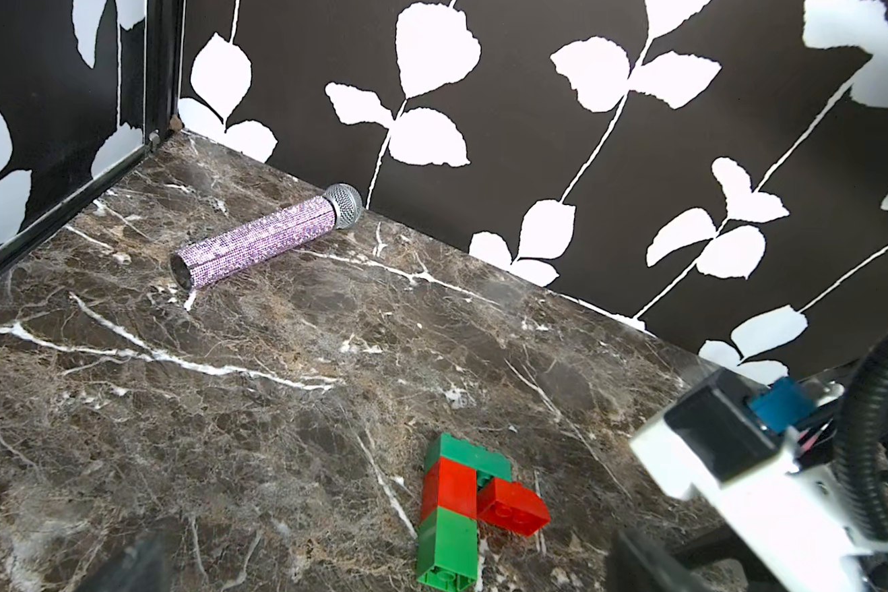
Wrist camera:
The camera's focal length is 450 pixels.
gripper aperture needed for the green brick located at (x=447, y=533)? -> ~0.040 meters
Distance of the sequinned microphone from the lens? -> ~0.407 meters
